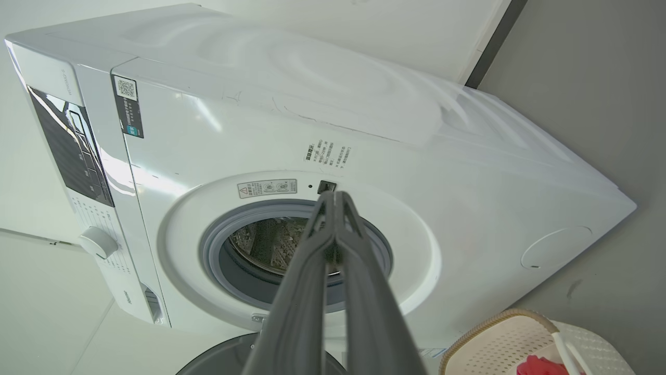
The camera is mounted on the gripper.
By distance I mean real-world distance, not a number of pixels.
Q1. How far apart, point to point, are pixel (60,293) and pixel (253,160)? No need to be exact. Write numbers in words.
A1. one thousand four hundred fifty-six millimetres

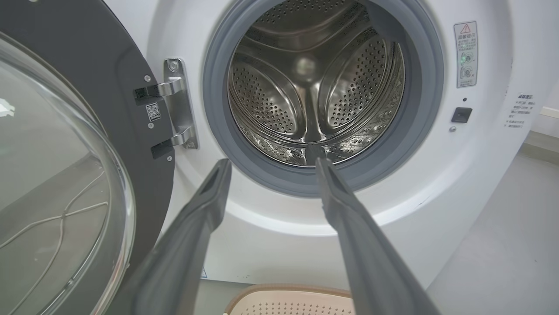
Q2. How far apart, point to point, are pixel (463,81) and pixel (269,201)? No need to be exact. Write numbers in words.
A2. three hundred fifty-six millimetres

